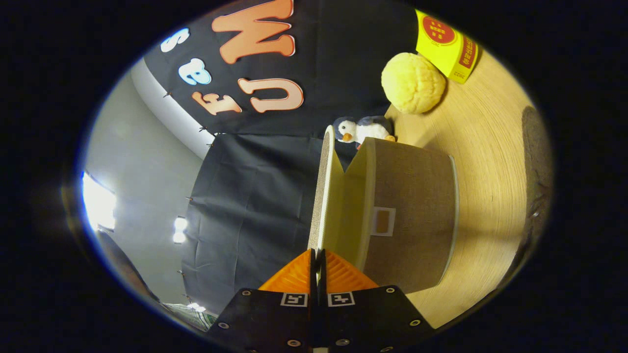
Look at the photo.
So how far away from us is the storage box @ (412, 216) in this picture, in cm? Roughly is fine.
Its depth is about 17 cm.
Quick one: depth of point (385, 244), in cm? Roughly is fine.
Its depth is about 16 cm.
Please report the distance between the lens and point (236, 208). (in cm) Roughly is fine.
The depth is 95 cm.
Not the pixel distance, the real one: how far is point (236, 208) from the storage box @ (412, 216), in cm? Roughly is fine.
103 cm
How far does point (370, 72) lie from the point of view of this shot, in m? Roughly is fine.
Roughly 0.43 m from the viewpoint.
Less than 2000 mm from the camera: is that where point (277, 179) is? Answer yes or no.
Yes
